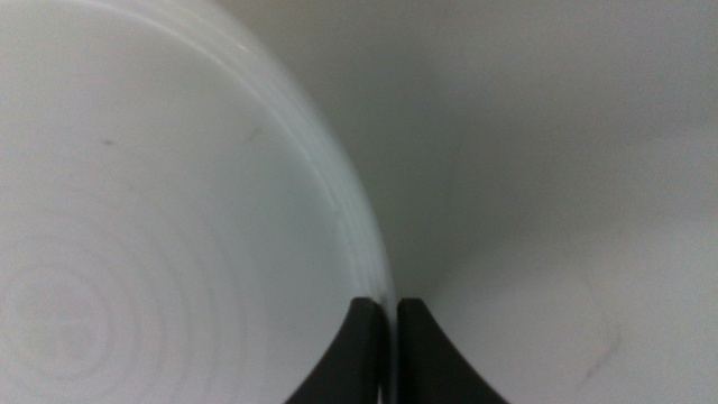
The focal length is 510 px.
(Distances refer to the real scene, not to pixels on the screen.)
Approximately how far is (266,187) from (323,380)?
0.173 feet

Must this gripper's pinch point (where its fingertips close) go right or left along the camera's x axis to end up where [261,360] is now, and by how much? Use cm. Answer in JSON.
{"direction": "left", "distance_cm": 3.0}

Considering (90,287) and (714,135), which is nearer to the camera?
(714,135)

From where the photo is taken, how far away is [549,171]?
4.45 inches

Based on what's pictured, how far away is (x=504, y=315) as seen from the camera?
4.69 inches

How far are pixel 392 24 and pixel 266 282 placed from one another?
0.067 m

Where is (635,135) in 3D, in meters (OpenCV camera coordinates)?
(0.061, -0.015, 0.110)

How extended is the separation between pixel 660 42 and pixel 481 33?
0.121 feet

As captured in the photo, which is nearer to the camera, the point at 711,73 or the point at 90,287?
the point at 711,73

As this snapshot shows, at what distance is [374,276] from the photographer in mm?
121

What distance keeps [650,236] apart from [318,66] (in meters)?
0.083

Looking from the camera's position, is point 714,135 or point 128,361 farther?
point 128,361

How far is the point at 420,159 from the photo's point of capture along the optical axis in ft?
0.379

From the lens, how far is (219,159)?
0.120 m

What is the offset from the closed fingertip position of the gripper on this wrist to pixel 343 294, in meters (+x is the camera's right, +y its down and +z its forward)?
(-0.009, -0.010, 0.004)

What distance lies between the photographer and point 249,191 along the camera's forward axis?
0.396 ft

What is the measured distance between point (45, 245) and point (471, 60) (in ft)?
0.372

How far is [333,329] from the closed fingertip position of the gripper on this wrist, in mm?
13

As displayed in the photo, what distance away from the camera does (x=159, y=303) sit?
12.9 centimetres

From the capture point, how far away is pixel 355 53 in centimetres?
11.3

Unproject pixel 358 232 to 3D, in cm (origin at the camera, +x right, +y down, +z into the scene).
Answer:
(0.2, 0.7, 12.0)

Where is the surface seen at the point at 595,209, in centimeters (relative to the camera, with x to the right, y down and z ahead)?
(5.4, 0.1, 11.3)

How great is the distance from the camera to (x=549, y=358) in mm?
120

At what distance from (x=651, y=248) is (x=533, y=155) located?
0.033m
